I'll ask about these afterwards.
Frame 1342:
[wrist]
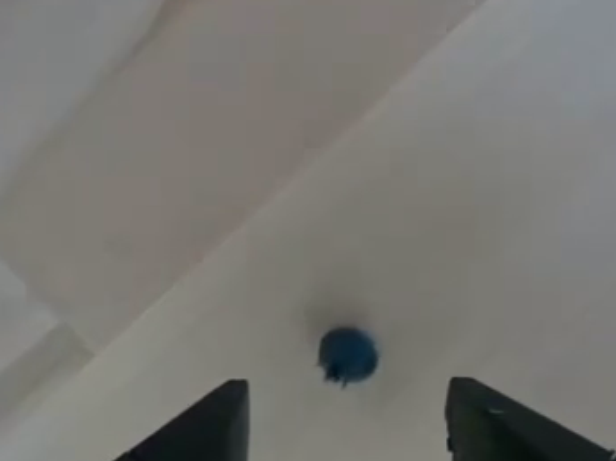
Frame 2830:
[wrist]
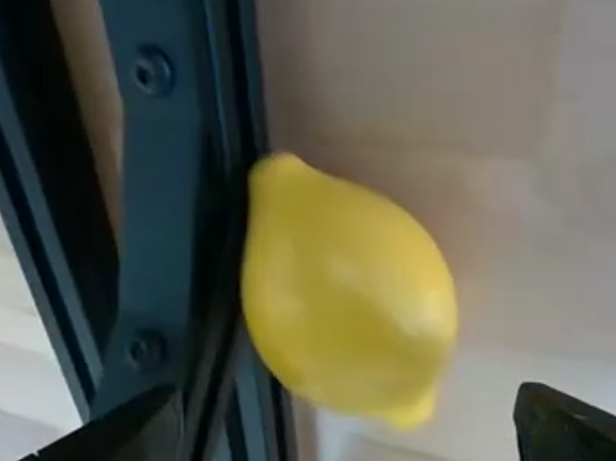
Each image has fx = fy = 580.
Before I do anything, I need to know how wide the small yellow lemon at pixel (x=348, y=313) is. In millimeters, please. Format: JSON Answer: {"value_mm": 44}
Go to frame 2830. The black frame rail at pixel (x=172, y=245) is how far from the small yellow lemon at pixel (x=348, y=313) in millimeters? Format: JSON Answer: {"value_mm": 34}
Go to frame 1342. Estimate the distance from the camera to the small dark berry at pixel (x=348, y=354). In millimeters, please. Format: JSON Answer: {"value_mm": 146}
